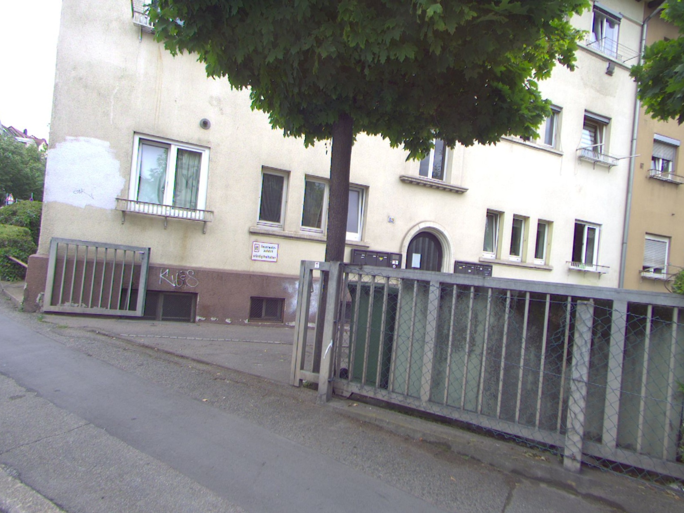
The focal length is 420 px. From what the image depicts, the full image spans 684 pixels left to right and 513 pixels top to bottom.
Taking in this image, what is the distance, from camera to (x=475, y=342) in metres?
3.33

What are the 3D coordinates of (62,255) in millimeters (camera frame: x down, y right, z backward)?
(-10, -4411, -6874)

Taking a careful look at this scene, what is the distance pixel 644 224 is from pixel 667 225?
108cm

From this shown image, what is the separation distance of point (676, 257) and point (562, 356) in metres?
13.3

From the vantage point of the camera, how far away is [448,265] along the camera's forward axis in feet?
31.8

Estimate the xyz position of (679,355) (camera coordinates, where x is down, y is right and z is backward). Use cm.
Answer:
(61, 216, -259)

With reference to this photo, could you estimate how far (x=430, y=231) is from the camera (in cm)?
950

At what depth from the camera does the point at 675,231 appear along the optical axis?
42.0 ft

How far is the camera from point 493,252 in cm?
1042

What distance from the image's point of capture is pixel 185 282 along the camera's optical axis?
293 inches

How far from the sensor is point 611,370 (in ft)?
9.26

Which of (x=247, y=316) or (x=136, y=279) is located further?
(x=247, y=316)

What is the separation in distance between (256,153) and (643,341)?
6829 millimetres

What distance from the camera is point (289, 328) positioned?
8.12 metres

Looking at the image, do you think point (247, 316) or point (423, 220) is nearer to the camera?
point (247, 316)

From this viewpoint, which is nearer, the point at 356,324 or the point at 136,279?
the point at 356,324

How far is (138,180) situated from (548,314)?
6.73m

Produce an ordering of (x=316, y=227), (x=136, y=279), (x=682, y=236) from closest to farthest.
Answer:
(x=136, y=279) < (x=316, y=227) < (x=682, y=236)

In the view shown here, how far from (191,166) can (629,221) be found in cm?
1189

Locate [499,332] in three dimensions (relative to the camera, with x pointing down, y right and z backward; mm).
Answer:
(572, 1236, -3249)

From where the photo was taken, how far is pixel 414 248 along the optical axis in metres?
11.1

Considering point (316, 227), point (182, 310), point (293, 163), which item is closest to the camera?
point (182, 310)

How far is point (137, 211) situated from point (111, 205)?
0.38 meters
